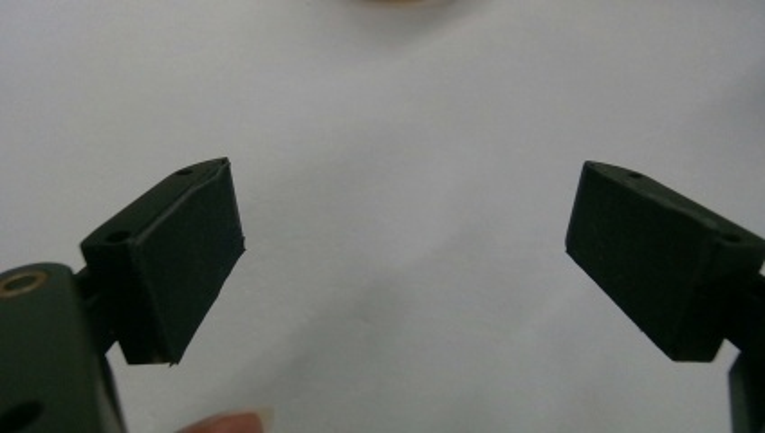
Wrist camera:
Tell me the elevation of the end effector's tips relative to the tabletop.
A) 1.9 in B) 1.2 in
A) 1.9 in
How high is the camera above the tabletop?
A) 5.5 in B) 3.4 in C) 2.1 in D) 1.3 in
A) 5.5 in
